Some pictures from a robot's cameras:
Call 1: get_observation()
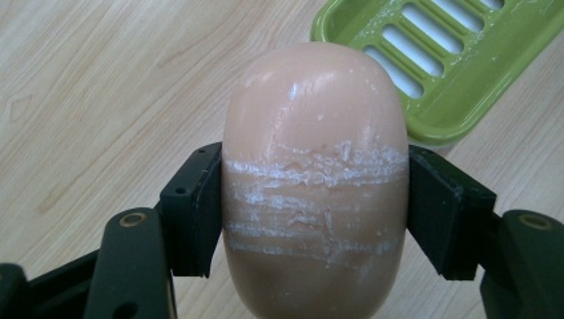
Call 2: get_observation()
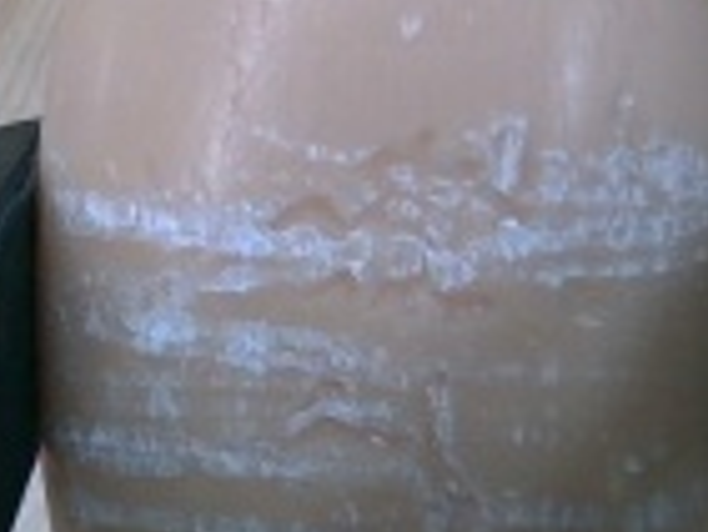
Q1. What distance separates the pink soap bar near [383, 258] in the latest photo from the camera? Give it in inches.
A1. 2.7 in

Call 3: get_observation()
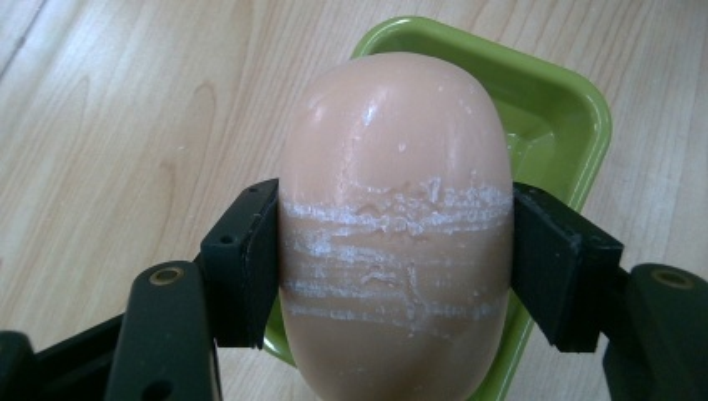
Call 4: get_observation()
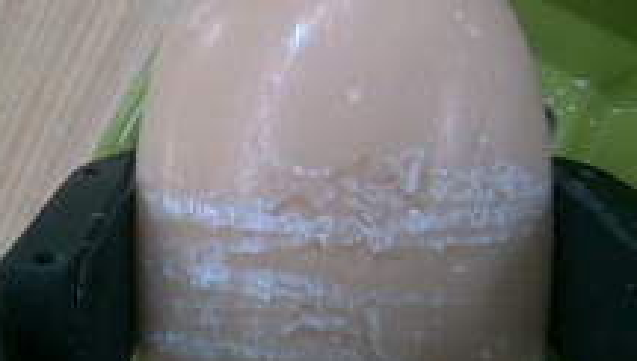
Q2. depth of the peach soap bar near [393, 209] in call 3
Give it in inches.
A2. 2.7 in

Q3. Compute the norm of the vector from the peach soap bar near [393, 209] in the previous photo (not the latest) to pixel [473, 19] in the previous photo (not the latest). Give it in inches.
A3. 5.4 in

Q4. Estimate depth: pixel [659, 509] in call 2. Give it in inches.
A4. 3.0 in

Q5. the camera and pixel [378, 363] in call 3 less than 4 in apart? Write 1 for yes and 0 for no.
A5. 1

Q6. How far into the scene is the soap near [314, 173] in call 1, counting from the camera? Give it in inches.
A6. 2.7 in

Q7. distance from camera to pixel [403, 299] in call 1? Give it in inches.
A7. 6.3 in

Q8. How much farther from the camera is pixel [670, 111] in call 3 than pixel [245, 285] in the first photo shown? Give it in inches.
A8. 2.9 in

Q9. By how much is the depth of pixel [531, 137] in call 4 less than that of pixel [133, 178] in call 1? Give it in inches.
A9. 3.9 in

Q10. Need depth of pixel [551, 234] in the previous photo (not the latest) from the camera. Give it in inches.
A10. 2.7 in

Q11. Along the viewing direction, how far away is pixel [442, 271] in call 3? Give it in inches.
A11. 2.8 in

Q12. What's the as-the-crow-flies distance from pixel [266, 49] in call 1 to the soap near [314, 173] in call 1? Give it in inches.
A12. 5.2 in

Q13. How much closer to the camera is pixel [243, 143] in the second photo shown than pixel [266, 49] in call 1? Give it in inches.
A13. 4.4 in

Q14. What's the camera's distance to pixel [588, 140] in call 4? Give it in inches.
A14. 5.0 in

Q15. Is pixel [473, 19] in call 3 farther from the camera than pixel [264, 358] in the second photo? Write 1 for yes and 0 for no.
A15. 1

